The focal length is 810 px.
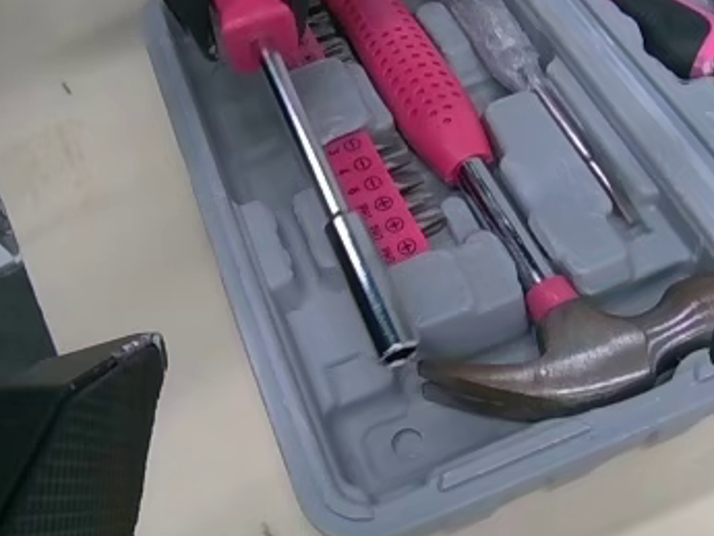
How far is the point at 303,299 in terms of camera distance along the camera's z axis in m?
0.211

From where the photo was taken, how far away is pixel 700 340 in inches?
7.34

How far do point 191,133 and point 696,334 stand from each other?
0.144 metres

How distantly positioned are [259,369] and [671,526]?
9.8cm

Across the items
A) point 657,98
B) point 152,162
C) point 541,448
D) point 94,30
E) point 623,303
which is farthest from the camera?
point 94,30

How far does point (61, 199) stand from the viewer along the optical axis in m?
0.256

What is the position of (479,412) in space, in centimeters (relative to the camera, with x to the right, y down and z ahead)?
(2.8, 3.4, 19.0)

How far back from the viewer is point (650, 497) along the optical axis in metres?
0.178

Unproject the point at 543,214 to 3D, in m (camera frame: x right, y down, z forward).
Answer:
(0.048, -0.014, 0.213)

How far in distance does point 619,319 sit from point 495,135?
6.5 cm

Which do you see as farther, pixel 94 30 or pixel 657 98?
pixel 94 30

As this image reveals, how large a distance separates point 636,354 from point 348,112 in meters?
0.104

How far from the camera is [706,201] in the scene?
0.204m

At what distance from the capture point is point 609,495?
179 millimetres

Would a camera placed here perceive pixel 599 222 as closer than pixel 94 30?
Yes

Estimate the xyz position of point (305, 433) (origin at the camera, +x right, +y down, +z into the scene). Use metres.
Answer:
(-0.012, 0.038, 0.186)

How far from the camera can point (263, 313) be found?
0.205m

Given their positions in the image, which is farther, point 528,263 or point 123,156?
point 123,156

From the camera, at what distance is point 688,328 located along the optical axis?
188 mm

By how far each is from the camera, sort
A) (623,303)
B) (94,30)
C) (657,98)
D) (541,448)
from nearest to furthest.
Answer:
1. (541,448)
2. (623,303)
3. (657,98)
4. (94,30)

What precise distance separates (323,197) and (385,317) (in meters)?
0.034

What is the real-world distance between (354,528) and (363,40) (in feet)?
0.493

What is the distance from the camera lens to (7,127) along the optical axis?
0.909ft
